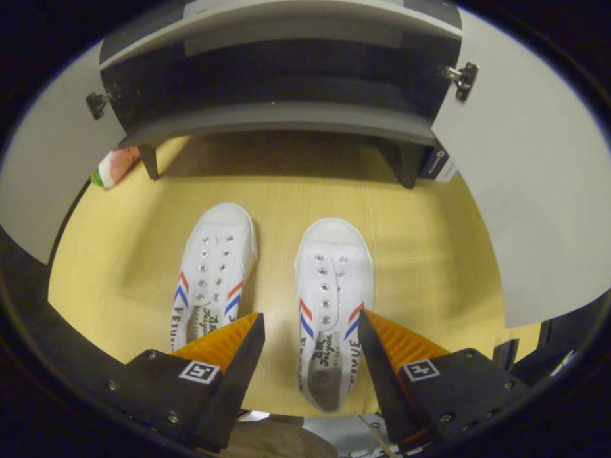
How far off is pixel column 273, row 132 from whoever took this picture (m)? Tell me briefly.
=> That's 0.414 m.
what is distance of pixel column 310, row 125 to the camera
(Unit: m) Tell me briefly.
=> Close to 0.231 m.
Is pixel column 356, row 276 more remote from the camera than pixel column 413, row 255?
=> No
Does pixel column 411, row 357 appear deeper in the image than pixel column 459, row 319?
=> No
